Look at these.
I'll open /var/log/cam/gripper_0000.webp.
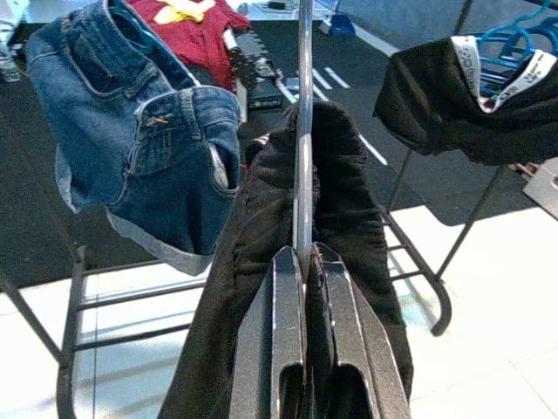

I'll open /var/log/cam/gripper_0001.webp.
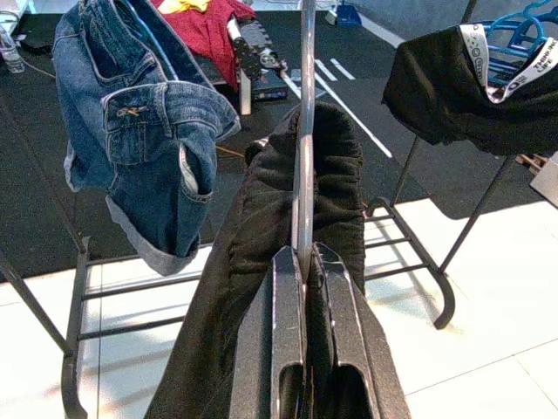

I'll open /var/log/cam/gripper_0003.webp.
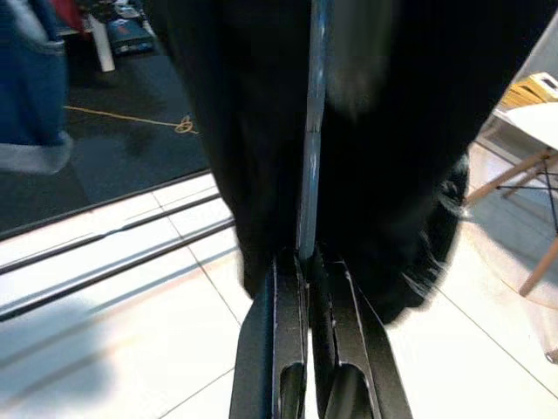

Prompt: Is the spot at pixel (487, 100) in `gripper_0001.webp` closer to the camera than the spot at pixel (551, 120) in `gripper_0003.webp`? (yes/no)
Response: yes

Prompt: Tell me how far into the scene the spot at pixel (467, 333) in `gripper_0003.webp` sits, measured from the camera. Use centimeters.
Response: 102.9 centimetres

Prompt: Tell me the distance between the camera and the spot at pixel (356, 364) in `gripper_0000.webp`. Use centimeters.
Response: 6.4 centimetres

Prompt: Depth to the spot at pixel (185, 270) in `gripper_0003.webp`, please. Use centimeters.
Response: 97.2 centimetres

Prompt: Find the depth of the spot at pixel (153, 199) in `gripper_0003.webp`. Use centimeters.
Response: 109.4 centimetres

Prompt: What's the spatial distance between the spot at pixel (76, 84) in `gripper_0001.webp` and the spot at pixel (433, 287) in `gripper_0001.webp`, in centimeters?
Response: 114.2 centimetres

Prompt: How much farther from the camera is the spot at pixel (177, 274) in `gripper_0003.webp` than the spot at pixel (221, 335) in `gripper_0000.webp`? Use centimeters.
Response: 84.6 centimetres

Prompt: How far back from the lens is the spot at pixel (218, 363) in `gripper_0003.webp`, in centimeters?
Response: 83.4 centimetres

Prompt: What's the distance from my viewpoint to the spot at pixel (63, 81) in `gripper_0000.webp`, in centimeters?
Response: 40.4 centimetres

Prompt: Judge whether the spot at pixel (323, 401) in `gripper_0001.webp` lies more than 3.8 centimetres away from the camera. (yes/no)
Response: yes

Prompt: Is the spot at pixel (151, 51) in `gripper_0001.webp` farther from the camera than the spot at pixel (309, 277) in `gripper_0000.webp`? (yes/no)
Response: yes

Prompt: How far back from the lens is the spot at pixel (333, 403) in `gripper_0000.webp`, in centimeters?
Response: 6.7 centimetres

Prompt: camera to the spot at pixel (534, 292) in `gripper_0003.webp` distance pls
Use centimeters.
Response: 116.6 centimetres

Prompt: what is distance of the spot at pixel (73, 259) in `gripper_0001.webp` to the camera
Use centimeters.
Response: 106.2 centimetres

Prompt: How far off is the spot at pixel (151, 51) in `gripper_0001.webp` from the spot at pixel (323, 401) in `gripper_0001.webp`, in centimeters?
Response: 42.6 centimetres

